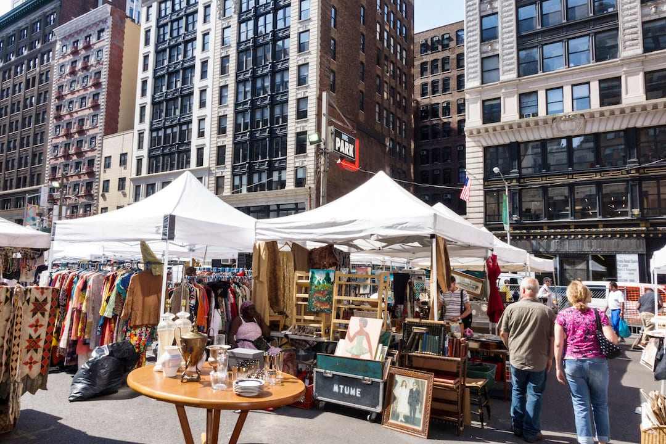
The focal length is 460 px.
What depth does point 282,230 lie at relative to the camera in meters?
9.25

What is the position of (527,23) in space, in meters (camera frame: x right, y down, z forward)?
(14.21, -14.53, 33.81)

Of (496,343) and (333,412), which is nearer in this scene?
(333,412)

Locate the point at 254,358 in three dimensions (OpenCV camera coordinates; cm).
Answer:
(-106, 184, 623)

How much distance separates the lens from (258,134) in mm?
42719

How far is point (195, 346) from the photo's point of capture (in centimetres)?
482

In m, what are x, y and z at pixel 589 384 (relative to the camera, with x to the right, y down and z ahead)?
(3.17, 2.01, 5.72)

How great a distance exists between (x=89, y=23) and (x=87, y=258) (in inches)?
1993

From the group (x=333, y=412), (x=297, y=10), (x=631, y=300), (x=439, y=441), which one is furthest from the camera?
(x=297, y=10)

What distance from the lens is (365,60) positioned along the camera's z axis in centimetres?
4875

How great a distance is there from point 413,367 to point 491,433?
141 cm

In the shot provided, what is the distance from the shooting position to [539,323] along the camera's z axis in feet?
20.8

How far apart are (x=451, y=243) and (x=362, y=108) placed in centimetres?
3903

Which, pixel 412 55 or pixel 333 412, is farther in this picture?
pixel 412 55

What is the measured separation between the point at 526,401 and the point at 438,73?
60652 millimetres

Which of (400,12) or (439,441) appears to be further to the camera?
(400,12)

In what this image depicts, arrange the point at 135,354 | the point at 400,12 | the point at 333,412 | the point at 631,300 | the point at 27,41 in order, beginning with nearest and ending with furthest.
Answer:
the point at 333,412 < the point at 135,354 < the point at 631,300 < the point at 400,12 < the point at 27,41

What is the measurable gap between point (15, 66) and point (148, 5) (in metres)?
31.4

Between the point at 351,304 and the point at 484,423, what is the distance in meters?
3.46

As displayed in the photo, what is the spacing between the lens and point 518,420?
21.5 ft

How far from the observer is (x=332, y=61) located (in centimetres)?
4266

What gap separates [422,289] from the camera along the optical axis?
2214 cm

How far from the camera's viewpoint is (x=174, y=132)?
160ft
